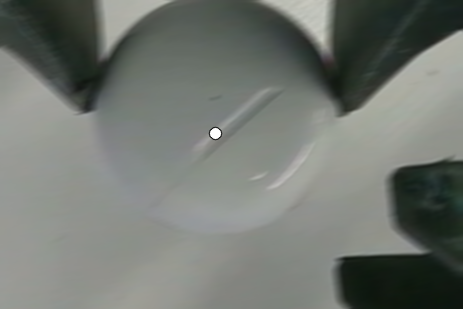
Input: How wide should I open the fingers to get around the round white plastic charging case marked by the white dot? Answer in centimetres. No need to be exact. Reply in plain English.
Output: Probably around 5 centimetres.
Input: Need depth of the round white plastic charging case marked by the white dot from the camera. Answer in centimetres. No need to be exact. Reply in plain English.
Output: Roughly 13 centimetres.
